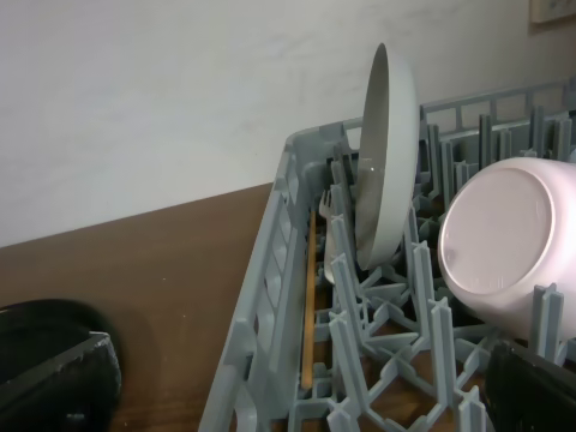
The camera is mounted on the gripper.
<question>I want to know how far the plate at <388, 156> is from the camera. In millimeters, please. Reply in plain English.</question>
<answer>Roughly 238 millimetres.</answer>
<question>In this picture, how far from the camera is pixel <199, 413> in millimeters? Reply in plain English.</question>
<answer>Around 296 millimetres.</answer>
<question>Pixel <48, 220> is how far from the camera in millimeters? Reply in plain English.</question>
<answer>Roughly 675 millimetres from the viewpoint.</answer>
